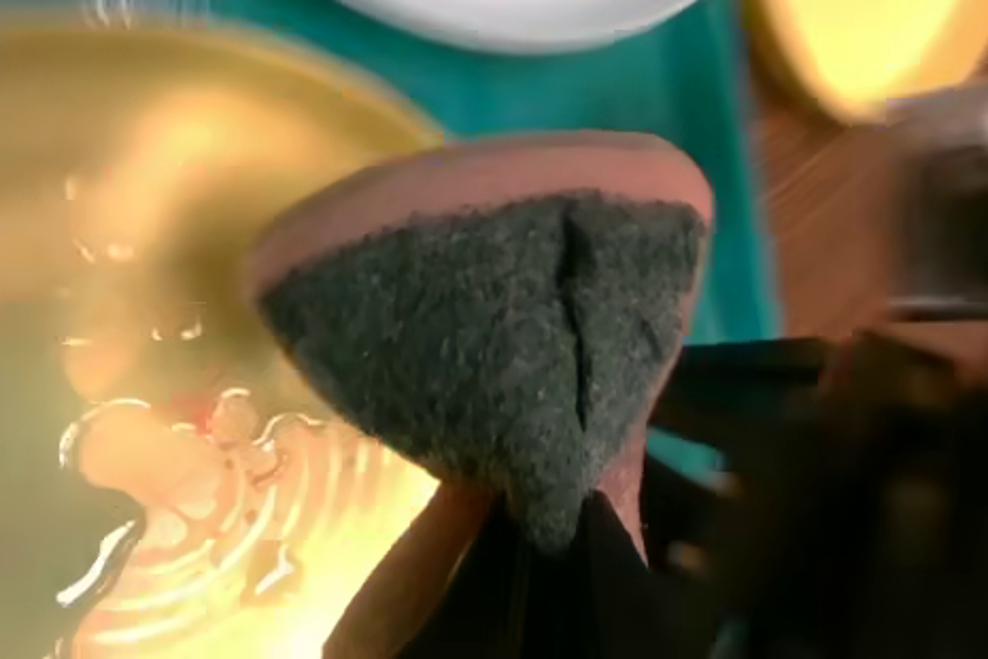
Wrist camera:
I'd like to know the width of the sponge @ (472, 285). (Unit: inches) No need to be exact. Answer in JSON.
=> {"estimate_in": 2}
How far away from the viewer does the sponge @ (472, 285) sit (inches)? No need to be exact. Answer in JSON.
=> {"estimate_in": 3}
